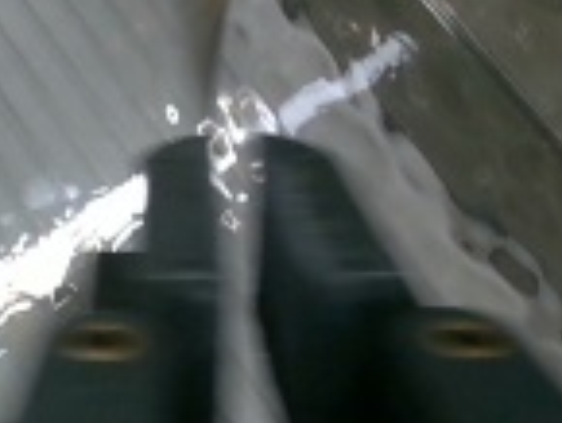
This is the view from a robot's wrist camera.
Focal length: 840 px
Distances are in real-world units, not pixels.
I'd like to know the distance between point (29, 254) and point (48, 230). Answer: My estimate is 0.8 cm.
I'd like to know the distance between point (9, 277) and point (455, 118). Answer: My estimate is 10.7 cm.
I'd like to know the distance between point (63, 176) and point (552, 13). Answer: My estimate is 11.7 cm.
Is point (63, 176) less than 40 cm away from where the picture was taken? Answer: Yes
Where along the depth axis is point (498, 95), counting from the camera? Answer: Roughly 16.7 cm.
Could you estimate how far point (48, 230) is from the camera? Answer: The depth is 20.1 cm.
